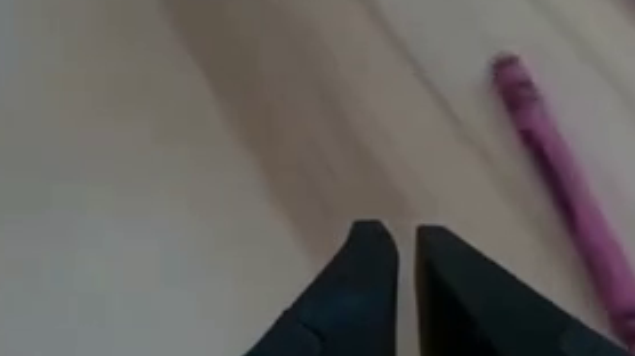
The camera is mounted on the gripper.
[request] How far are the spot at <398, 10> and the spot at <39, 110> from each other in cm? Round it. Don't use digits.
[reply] Ten centimetres.
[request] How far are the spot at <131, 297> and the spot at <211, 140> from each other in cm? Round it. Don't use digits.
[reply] Four centimetres.
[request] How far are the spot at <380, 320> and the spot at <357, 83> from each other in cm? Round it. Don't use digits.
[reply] Thirteen centimetres.
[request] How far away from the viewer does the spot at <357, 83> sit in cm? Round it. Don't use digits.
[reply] Twenty centimetres.
